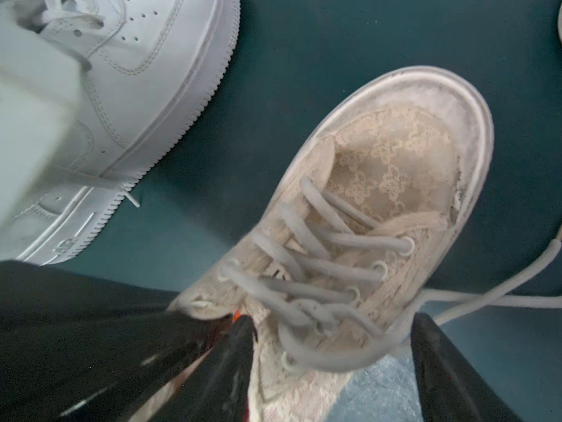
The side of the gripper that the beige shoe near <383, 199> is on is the right.
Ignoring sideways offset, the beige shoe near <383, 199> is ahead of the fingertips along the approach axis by 6.1 centimetres.
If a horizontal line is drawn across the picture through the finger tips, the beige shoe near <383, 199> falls above it.
